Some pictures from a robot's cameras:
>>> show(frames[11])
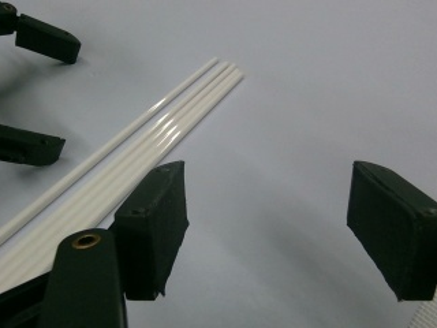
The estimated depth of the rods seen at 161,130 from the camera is 0.192 m.
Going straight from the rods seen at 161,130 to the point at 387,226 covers 0.146 m.
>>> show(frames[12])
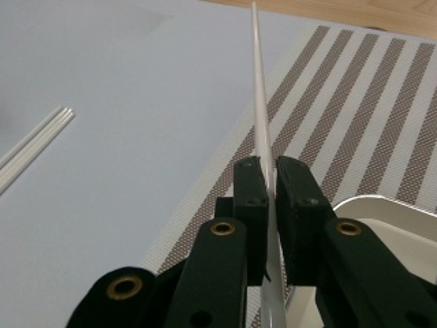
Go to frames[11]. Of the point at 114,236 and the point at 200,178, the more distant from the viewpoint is the point at 200,178.
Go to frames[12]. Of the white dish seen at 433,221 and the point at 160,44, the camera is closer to the white dish seen at 433,221.
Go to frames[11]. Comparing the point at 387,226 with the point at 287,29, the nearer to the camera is the point at 387,226.
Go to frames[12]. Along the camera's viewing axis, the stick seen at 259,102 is 0.133 m out.
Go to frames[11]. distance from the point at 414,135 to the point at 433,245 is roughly 0.115 m
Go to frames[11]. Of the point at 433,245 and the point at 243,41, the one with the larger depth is the point at 243,41.
